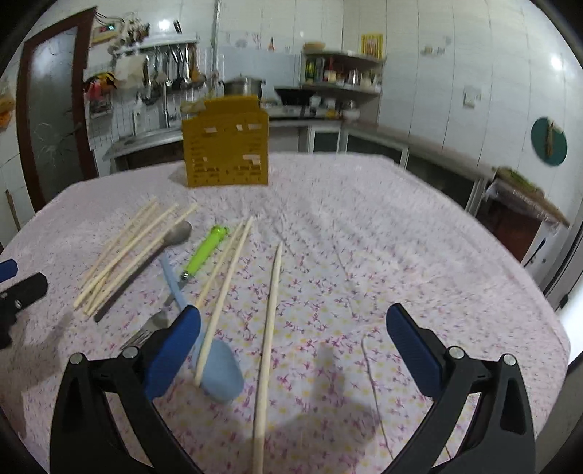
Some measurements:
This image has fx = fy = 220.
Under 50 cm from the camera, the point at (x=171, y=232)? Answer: Yep.
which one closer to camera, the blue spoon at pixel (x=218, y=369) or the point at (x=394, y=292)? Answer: the blue spoon at pixel (x=218, y=369)
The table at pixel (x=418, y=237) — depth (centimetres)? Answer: That's 27.5 cm.
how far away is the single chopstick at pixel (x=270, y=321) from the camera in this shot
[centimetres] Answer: The depth is 16.7 cm.
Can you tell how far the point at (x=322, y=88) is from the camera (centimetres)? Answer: About 172.1 cm.
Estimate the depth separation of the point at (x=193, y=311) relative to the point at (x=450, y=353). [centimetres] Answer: The gap is 3.9 cm.
